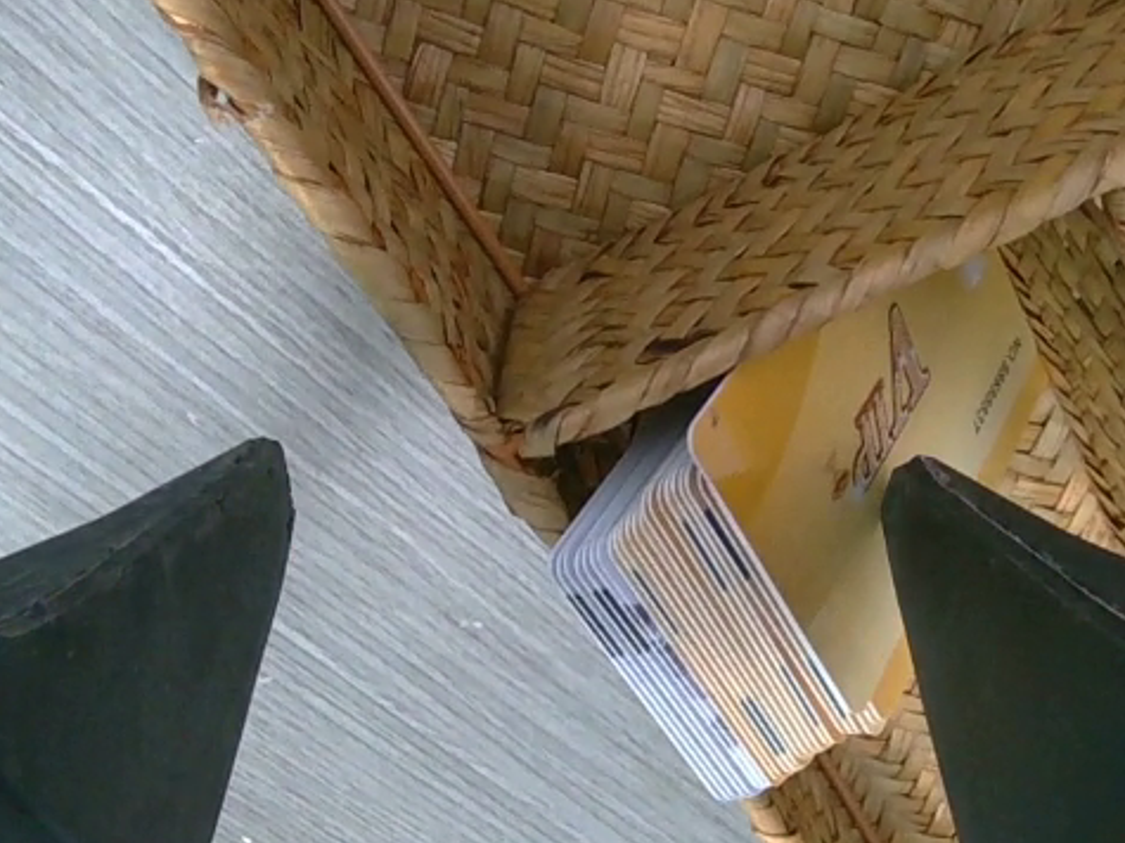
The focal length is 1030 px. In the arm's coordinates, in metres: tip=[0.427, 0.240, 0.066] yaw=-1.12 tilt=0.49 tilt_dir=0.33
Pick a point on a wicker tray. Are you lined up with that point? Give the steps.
Wicker tray: at (763, 39)
Going straight down, the gripper lands at: (583, 460)
Offset right in the picture ≈ 0.033 m
Offset up in the picture ≈ 0.054 m
Picture right, in the arm's axes = (cos(yaw), sin(yaw)) = (cos(-1.12), sin(-1.12)) = (0.436, -0.900)
Picture up, in the arm's axes = (-sin(yaw), cos(yaw)) = (0.900, 0.436)
Move = offset right · picture right + offset up · picture up = 0.033 · (0.436, -0.900) + 0.054 · (0.900, 0.436) = (0.063, -0.006) m
Goal = tip + move = (0.427, 0.240) + (0.063, -0.006) = (0.490, 0.234) m
Length of the move = √(0.063² + (-0.006)²) = 0.063 m
Lined up (within 0.02 m)? 0.063 ≥ 0.02, so no
